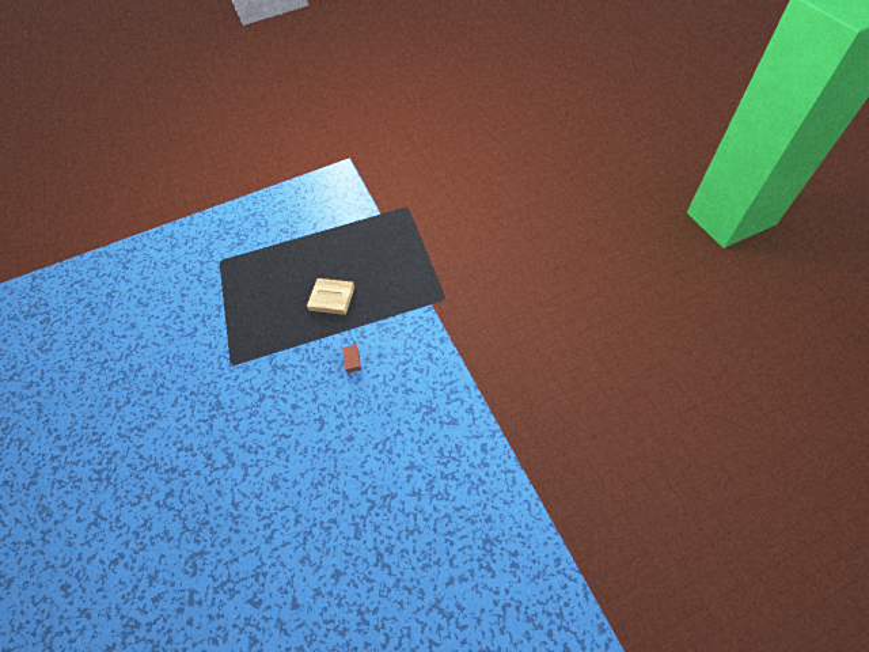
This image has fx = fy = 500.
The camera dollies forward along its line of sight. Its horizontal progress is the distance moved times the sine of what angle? 32°.
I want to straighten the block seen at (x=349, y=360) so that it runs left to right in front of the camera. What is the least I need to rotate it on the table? 78°.
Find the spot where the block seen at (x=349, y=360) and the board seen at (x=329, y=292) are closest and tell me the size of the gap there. 7.7 centimeters.
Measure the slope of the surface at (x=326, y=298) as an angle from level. 5°.
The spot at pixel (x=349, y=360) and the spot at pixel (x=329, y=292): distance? 15.8 centimeters.
